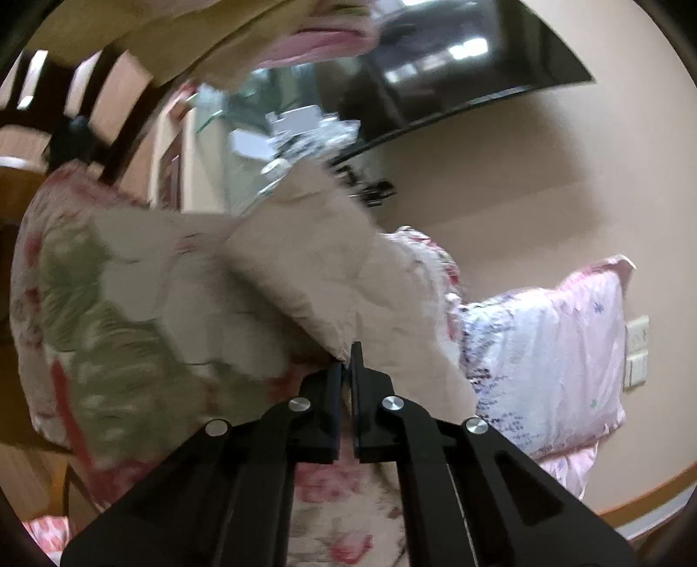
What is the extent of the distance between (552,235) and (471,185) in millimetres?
218

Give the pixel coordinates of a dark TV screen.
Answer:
(458, 65)

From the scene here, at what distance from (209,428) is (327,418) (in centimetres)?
3.7

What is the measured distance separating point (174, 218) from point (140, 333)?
0.05 meters

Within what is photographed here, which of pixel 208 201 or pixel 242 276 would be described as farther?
pixel 208 201

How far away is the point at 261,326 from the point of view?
0.357 feet

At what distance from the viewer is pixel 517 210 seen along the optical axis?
48.6 centimetres

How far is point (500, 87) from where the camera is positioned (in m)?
0.36

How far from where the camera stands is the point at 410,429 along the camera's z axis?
2.57 inches

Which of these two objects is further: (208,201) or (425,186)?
(425,186)

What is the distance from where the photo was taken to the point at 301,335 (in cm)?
12.2

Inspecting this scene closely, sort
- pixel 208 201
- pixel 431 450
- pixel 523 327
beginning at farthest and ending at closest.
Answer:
pixel 208 201 → pixel 523 327 → pixel 431 450

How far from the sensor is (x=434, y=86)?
43.6 centimetres

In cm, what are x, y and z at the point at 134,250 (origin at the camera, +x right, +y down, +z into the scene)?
(-7.6, -1.1, 7.3)

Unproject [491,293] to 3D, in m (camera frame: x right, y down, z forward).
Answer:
(0.317, 0.027, 0.527)

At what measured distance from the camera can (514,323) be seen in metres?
0.39

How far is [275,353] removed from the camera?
0.11m

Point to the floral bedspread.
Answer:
(87,314)

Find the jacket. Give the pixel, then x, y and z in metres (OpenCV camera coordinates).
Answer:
[304,271], at (-0.019, -0.005, 0.115)

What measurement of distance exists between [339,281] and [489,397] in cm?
42.9
